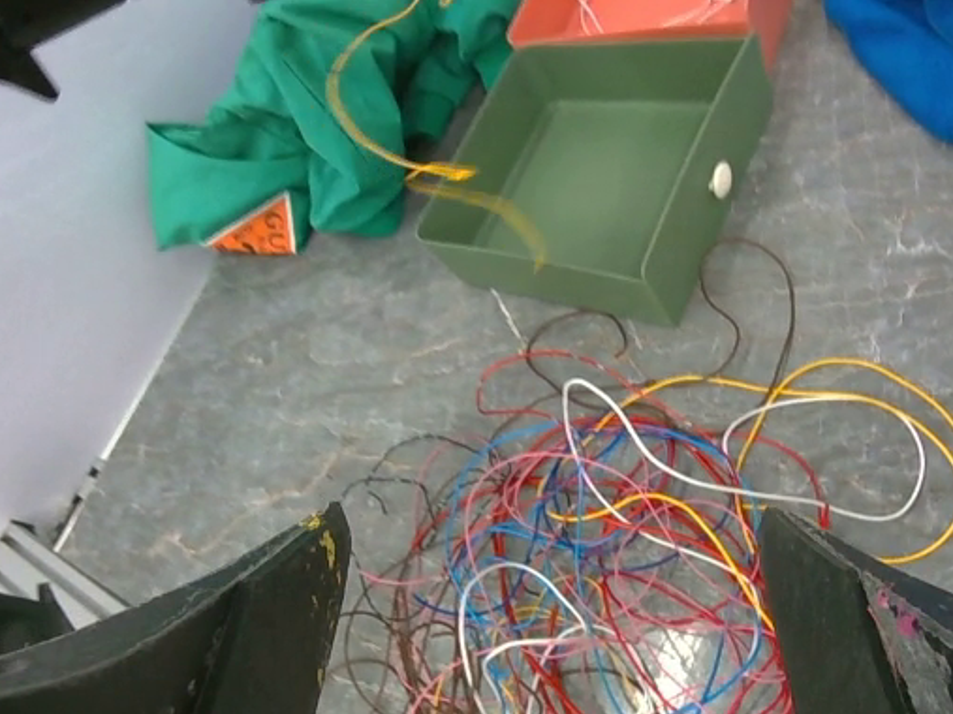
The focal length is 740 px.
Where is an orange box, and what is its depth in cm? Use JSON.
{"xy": [568, 6], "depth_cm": 61.8}
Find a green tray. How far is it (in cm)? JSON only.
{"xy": [606, 138], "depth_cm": 56.3}
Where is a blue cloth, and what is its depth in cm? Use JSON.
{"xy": [944, 40], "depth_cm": 46.0}
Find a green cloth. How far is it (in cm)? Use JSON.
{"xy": [271, 138], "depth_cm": 61.6}
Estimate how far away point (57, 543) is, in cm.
66.9
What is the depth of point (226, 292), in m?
0.705
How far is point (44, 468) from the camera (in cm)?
72.0
